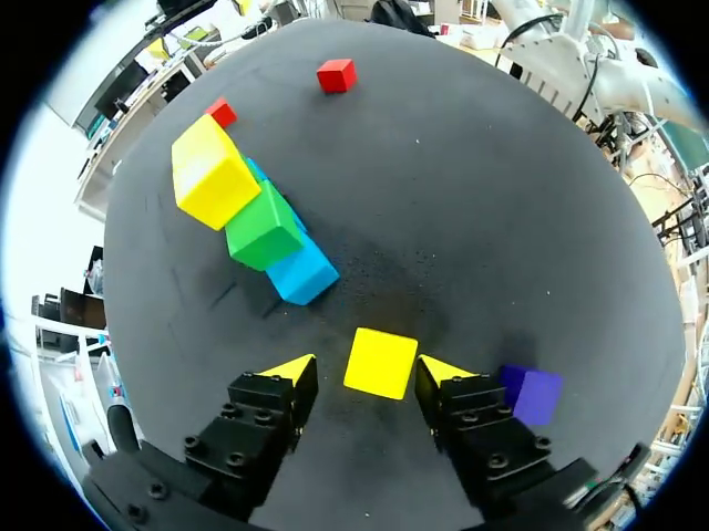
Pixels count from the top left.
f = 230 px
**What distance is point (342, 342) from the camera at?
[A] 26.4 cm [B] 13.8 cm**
[B] 13.8 cm

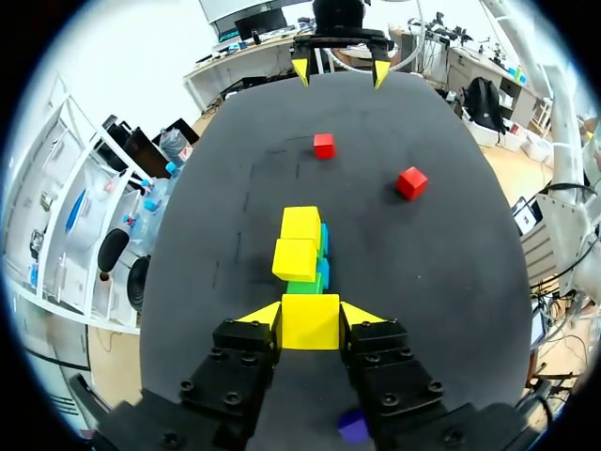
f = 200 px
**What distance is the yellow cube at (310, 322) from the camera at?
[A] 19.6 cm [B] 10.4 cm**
[B] 10.4 cm

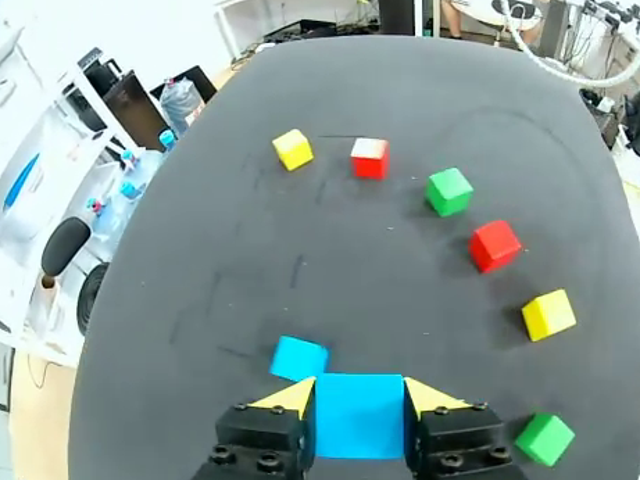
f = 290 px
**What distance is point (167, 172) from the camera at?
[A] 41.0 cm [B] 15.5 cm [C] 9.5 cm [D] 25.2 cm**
[A] 41.0 cm

